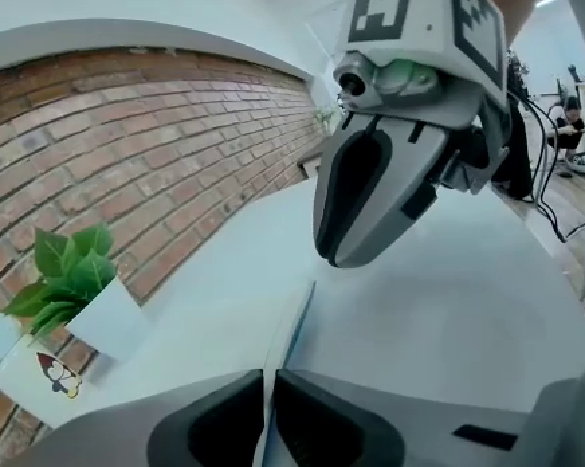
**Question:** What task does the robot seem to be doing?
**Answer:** Handling a thin, pale item with two grippers

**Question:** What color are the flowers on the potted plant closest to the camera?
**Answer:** That plant shows no flowers, only green leaves.

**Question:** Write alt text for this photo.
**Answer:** A gripper holds a thin, pale item above a white surface while a second gripper hovers nearby, with a leafy plant and a brick wall behind.

**Question:** i need the depth for the white pot at column 110, row 318
(in inches)
**Answer:** About 7.5 inches.

